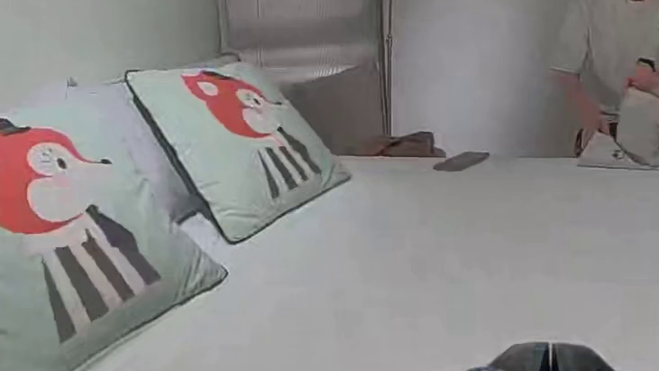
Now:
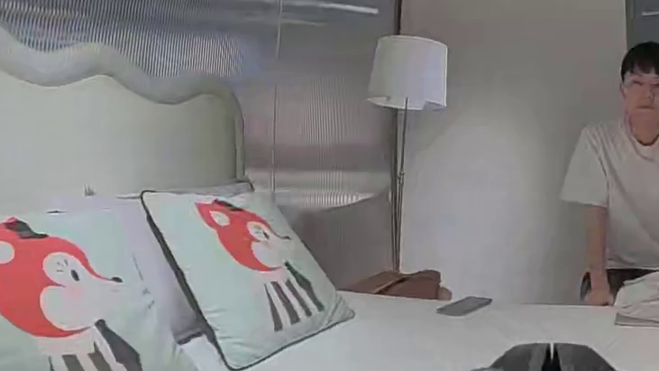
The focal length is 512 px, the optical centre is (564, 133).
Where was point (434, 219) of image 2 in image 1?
[425, 77]
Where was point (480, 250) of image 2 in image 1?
[473, 104]
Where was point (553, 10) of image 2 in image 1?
out of view
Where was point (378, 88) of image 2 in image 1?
out of view
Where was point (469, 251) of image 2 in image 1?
[461, 106]
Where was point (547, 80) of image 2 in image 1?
out of view
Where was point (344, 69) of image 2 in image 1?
out of view
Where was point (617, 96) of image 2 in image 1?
out of view
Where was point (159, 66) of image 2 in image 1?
out of view
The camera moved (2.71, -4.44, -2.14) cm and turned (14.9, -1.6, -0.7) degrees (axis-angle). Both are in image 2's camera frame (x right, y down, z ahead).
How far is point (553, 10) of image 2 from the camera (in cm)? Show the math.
In image 1: out of view, so can't triangulate
Estimated depth: about 291.7 cm
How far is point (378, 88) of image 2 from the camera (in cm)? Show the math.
In image 1: out of view, so can't triangulate
Estimated depth: about 218.1 cm
